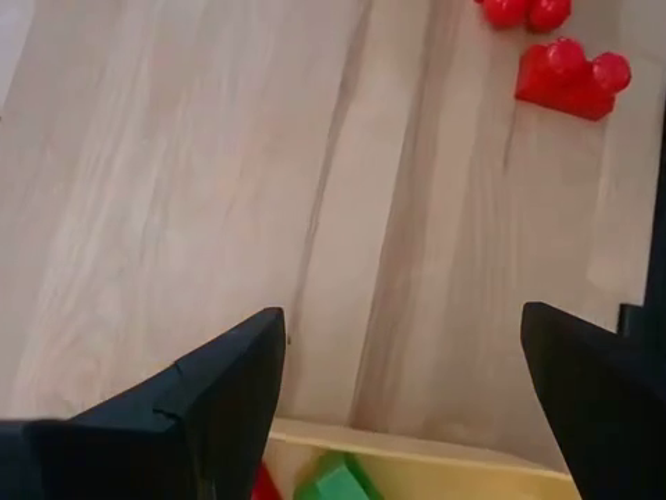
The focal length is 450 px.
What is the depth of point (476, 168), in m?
0.296
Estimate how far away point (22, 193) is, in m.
0.254
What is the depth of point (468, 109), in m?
0.300
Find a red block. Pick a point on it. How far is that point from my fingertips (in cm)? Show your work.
Where the fingertips would meet: pixel (397, 333), depth ≈ 11.0 cm
Red block: pixel (569, 84), depth ≈ 28.5 cm
Ahead = object depth − fingertip depth = 28.5 − 11.0 = 17.5 cm
Right of the fingertips ≈ 12.6 cm
Down from the fingertips ≈ -12.8 cm
Distance = √(ahead² + right² + down²) = √(17.5² + 12.6² + (-12.8)²) = 25.1 cm
